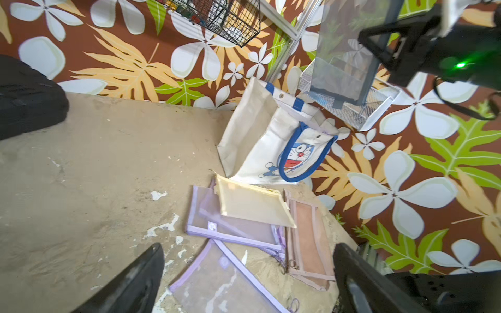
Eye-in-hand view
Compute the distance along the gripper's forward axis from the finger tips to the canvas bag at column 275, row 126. 13.2 inches.
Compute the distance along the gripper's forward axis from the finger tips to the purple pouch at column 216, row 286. 4.4 inches.
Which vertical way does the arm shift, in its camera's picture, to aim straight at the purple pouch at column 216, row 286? Down.
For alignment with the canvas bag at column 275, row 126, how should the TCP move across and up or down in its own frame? 2.4 inches to the right and 1.7 inches down.
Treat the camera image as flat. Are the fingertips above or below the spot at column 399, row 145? Below.
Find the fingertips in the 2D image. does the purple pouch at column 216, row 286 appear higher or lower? Lower.
